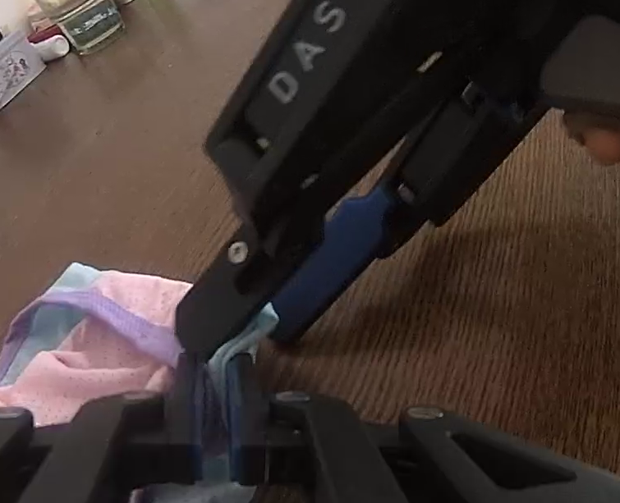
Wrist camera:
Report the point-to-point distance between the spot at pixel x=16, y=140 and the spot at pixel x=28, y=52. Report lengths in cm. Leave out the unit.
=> 22
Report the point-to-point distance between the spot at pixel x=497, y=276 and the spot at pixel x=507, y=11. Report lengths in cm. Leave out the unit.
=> 9
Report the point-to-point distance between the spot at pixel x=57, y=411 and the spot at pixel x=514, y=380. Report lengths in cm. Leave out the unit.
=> 14
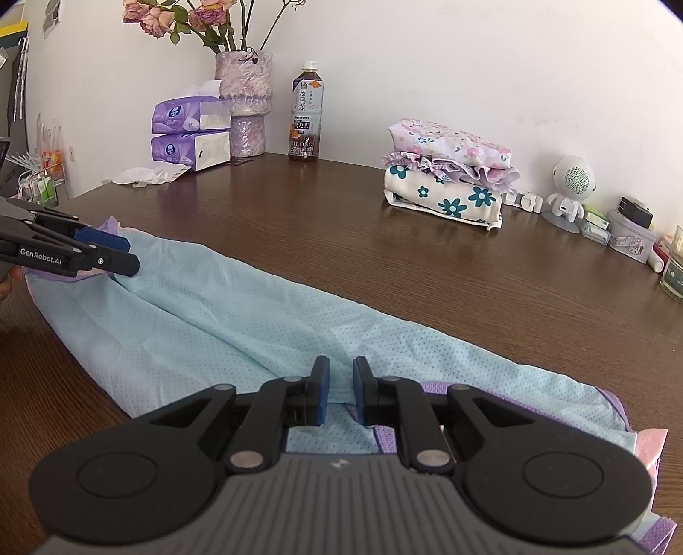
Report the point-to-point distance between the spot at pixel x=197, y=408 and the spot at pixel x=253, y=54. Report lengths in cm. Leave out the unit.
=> 66
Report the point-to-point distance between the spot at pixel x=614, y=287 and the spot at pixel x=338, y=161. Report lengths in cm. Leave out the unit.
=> 56
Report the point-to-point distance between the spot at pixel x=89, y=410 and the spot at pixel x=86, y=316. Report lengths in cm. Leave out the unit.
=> 9
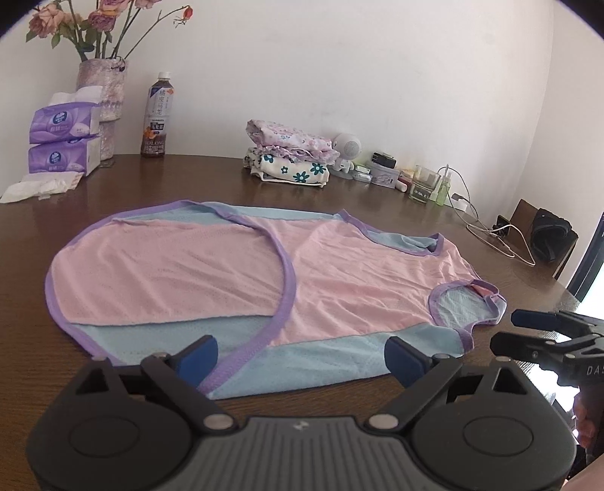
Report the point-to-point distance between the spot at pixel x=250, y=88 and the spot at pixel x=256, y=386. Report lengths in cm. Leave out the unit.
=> 72
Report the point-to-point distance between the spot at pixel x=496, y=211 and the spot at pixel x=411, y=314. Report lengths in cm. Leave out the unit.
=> 154
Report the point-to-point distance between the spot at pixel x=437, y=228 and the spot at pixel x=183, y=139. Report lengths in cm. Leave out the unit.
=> 67
